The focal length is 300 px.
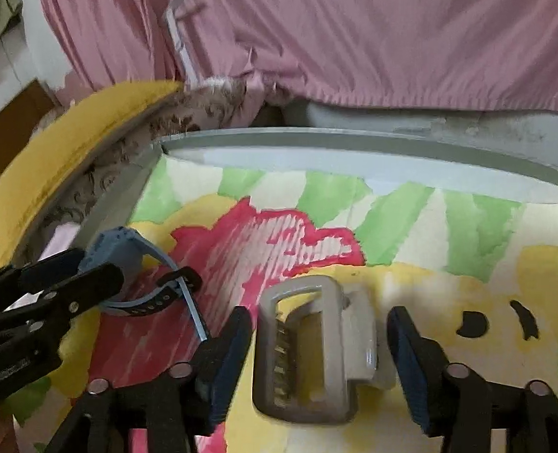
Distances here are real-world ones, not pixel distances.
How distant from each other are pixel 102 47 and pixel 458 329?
1784mm

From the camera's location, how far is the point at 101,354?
14.4 cm

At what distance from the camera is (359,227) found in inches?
6.15

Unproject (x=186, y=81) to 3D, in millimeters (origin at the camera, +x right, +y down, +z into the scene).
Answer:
(-406, -610, 1108)

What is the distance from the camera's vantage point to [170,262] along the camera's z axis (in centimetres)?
15.8

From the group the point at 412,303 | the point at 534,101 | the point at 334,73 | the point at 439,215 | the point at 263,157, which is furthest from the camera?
the point at 334,73

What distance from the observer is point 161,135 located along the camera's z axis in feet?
2.043

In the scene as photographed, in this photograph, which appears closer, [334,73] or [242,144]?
[242,144]

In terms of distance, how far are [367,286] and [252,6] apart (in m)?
1.059

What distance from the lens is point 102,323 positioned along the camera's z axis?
0.157 meters

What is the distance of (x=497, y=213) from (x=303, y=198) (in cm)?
11.8

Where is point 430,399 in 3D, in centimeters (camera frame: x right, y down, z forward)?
(3.7, 4.4, 5.8)

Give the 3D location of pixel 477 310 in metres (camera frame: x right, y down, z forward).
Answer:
(0.089, 0.038, 0.108)

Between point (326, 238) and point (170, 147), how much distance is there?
15.0 cm

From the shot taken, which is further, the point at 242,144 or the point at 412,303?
the point at 242,144

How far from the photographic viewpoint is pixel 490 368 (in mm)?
90

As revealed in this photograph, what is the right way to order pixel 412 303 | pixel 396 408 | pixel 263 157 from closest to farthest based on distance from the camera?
pixel 396 408
pixel 412 303
pixel 263 157

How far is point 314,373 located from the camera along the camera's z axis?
93 mm

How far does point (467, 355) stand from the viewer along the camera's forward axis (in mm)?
97

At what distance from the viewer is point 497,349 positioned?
9.4 cm

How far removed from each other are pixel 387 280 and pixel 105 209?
19.4cm

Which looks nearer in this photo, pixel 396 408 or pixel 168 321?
pixel 396 408

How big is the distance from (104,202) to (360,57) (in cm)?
92.5
